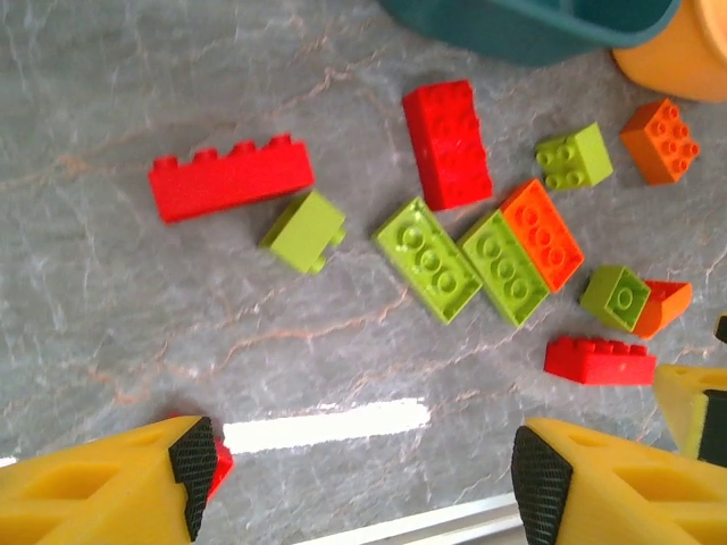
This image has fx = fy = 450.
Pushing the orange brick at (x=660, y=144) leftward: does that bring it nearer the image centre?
yes

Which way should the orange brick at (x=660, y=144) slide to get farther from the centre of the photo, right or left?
right

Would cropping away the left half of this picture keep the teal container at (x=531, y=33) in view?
yes

